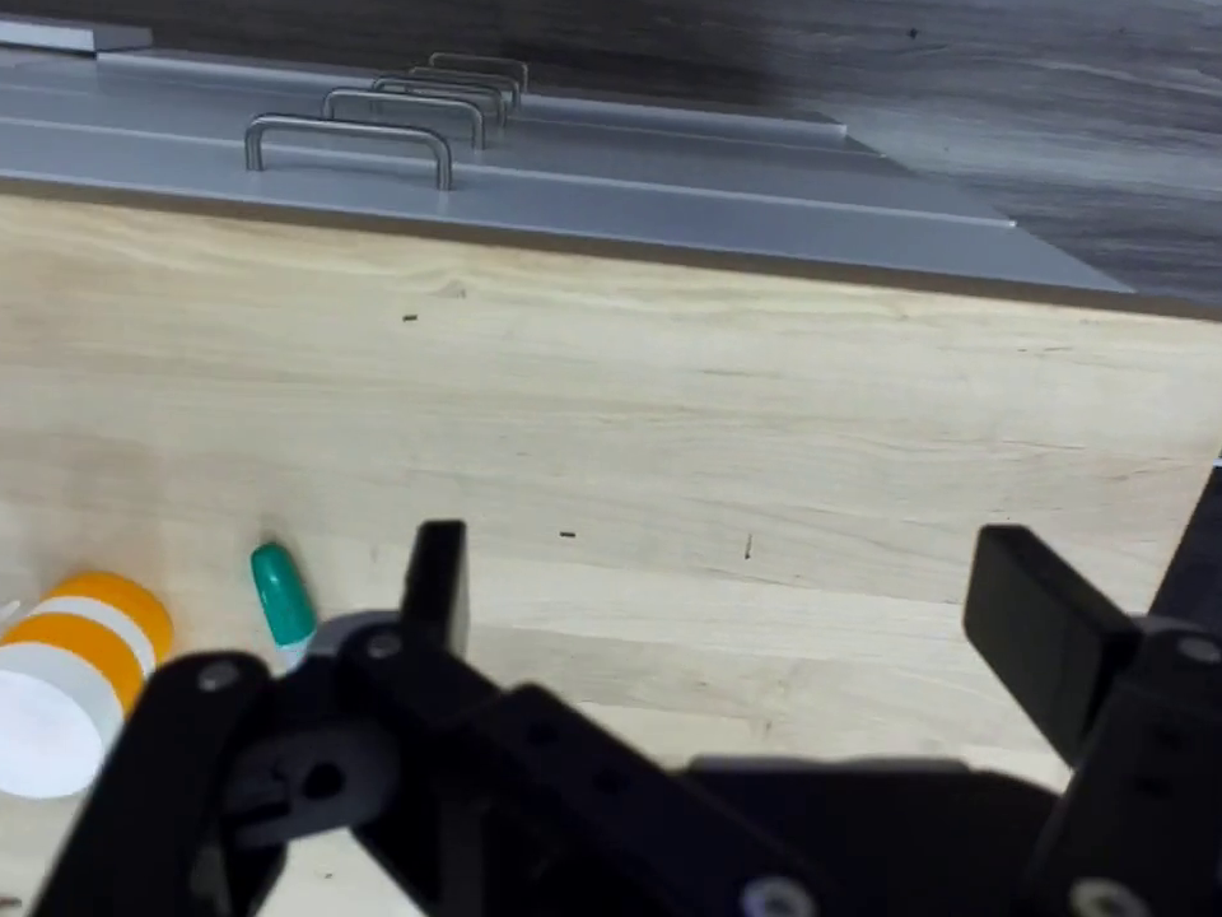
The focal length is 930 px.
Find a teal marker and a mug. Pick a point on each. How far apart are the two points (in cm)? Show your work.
Teal marker: at (283, 596), depth: about 45.1 cm
Mug: at (35, 704), depth: about 40.4 cm
Offset in the image plane: about 10.2 cm
Depth offset = 45.1 - 40.4 = 4.7 cm
Total distance = sqrt(offset in the image plane^2 + depth offset^2) = sqrt(10.2^2 + 4.7^2) = 11.2 cm
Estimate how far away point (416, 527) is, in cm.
45.1
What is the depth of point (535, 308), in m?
0.40
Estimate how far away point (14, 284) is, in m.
0.41
